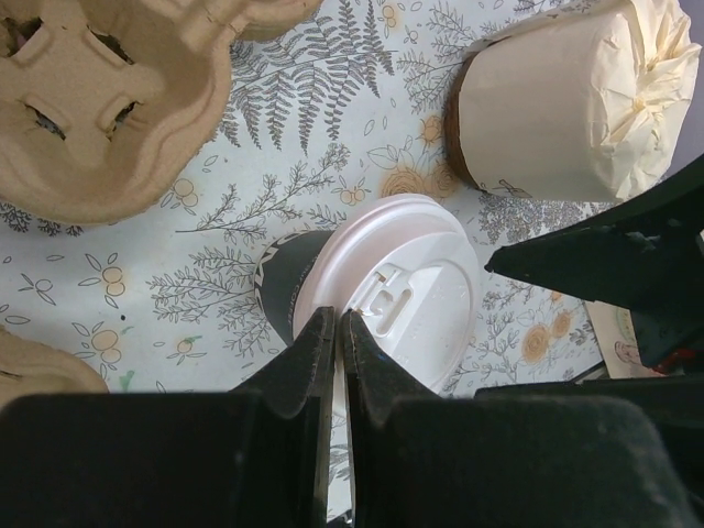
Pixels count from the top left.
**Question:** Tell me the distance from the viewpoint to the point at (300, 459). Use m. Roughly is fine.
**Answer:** 0.06 metres.

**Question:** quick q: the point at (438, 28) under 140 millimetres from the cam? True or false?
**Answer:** False.

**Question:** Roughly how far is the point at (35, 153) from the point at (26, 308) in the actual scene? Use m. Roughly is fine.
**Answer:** 0.10 metres.

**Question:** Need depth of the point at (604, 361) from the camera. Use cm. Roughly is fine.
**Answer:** 49 centimetres.

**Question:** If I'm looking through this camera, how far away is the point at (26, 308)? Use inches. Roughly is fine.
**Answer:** 8 inches.

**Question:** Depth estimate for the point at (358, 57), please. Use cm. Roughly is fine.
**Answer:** 28 centimetres.

